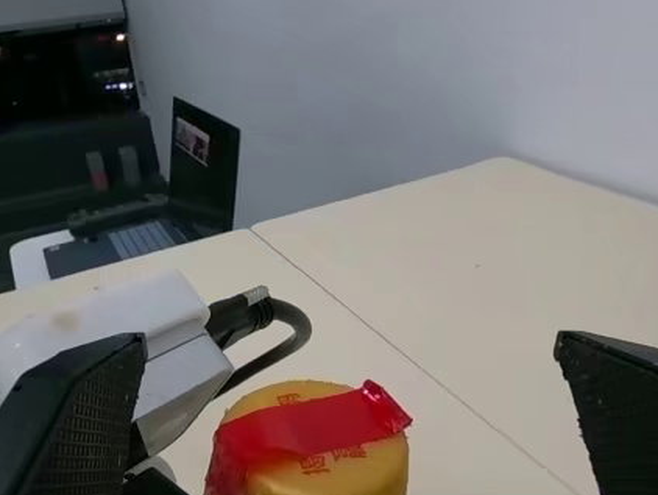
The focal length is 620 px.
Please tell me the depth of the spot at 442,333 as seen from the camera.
47.3 cm

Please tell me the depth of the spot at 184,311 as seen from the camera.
12.6 cm

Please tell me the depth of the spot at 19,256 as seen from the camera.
89.7 cm

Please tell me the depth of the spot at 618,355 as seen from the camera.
8.7 cm

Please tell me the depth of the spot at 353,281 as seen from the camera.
55.8 cm

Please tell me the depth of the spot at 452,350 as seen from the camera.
45.3 cm

